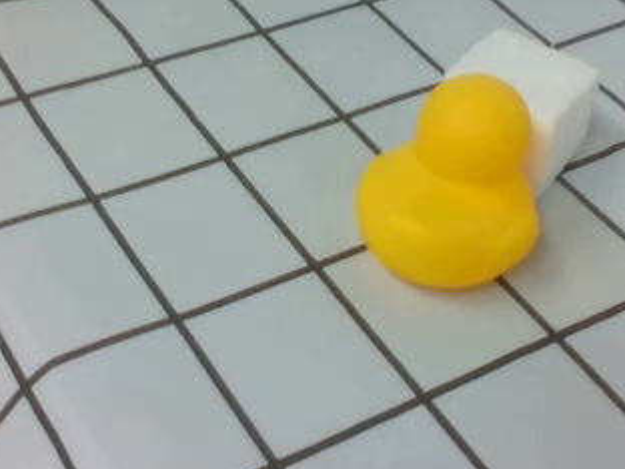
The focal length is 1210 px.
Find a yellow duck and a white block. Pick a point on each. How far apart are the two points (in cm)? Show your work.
Yellow duck: at (449, 219), depth ~ 29.0 cm
White block: at (555, 83), depth ~ 31.9 cm
Offset in the image plane ~ 4.7 cm
Depth offset = 31.9 - 29.0 = 2.9 cm
Straight-line distance = sqrt(offset in the image plane**2 + depth offset**2) = sqrt(4.7**2 + 2.9**2) = 5.5 cm
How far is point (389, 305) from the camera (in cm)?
29.4
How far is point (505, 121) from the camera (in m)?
0.293
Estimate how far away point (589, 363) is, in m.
0.287
